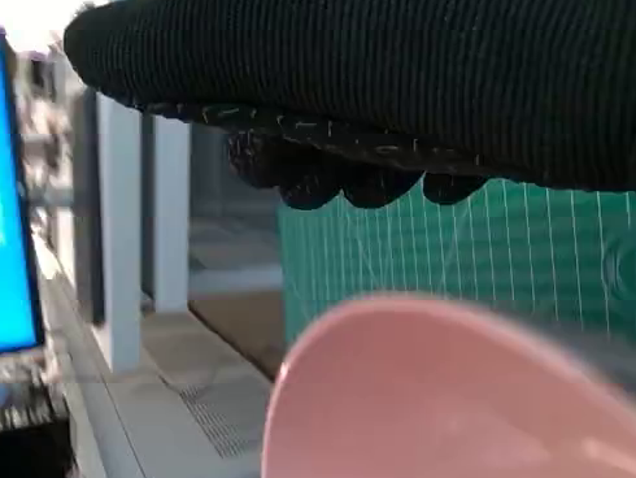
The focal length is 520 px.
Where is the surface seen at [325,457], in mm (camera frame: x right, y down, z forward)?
(2, 66, 156)

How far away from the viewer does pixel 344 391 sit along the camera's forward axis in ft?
0.475

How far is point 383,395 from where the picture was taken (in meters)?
0.144

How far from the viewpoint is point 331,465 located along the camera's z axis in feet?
0.513

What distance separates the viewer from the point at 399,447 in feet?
0.501

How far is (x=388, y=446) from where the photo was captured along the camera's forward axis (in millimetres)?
153

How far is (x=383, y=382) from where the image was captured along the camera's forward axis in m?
0.141

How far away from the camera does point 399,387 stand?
0.142 meters

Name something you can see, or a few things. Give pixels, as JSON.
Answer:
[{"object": "ribbed glove", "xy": [441, 64]}]

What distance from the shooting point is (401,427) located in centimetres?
15.0

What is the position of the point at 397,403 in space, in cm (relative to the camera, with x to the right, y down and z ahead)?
(2.2, 4.6, 14.5)
